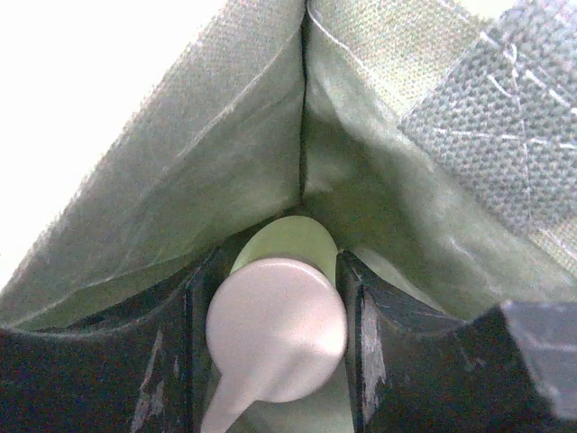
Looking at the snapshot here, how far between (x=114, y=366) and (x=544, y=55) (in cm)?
9.1

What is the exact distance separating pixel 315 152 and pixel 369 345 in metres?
0.108

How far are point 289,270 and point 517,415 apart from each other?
0.076 metres

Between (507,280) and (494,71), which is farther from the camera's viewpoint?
(507,280)

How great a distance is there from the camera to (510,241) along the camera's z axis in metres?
0.087

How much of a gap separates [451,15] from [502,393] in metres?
0.060

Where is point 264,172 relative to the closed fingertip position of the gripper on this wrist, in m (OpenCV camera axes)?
(-0.012, -0.037, 0.027)

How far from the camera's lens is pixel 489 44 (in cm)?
6.1

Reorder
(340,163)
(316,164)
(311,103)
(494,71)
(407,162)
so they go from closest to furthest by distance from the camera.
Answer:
1. (494,71)
2. (407,162)
3. (311,103)
4. (340,163)
5. (316,164)

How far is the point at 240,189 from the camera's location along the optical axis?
0.171 metres

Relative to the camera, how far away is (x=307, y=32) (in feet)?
0.303

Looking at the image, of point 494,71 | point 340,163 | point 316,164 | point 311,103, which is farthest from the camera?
point 316,164

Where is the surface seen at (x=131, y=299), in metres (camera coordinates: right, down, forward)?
(-0.043, 0.022, 0.092)

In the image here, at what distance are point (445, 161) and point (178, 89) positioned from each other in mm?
62

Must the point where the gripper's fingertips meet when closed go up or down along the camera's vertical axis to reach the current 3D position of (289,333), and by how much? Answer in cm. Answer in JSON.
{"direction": "down", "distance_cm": 2.0}

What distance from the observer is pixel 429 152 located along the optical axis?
0.280 feet

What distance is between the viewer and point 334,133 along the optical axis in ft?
0.442

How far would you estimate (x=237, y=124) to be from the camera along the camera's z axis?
0.110 meters

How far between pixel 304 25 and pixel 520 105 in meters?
0.055

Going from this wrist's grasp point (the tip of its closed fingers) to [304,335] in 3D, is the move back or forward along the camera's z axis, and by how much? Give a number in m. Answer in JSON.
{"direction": "back", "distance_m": 0.040}

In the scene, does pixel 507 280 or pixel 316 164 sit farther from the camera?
pixel 316 164

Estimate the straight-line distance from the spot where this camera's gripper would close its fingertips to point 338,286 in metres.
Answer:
0.025

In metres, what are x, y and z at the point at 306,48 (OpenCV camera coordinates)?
(0.003, -0.047, 0.100)

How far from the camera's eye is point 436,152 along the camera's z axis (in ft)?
0.272

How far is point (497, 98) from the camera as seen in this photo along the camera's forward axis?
66 millimetres

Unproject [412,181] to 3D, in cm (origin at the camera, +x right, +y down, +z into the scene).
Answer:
(3.5, -1.0, 10.5)
